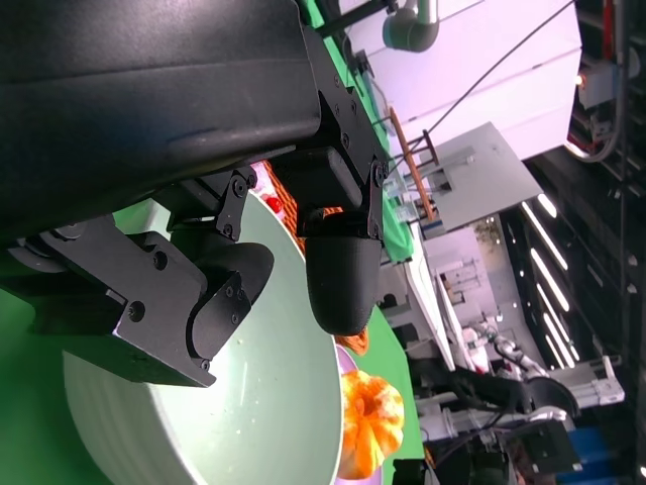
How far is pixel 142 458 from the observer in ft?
0.490

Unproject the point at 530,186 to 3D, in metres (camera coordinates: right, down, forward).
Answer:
(0.697, -0.196, 1.365)

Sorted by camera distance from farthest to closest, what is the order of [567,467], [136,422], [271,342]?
[567,467] > [271,342] > [136,422]

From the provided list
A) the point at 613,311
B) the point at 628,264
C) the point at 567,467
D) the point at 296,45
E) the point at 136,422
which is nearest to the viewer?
the point at 296,45

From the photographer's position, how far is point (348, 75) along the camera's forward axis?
1.040 metres

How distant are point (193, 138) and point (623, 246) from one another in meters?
5.825

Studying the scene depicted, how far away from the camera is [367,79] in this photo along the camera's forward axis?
1.549 metres

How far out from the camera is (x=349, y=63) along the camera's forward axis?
1134 mm

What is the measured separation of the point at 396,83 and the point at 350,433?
6.245 ft

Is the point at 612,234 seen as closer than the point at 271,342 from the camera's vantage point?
No

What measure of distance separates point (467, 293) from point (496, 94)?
12.292 ft

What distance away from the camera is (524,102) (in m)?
2.086

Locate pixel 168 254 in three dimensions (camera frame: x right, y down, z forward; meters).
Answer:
(-0.037, 0.003, 0.090)

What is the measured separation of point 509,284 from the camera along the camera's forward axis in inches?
211.93

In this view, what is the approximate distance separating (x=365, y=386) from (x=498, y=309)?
5.575 m

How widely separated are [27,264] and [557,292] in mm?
6282

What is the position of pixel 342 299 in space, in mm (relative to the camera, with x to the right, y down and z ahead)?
(4, 18, 126)

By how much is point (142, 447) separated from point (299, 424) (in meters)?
0.135

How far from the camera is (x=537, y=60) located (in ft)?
6.262

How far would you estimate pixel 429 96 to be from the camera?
2.017 meters

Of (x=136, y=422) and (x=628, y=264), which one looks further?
(x=628, y=264)

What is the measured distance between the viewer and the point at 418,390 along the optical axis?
6.699 feet

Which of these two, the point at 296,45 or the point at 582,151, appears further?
the point at 582,151
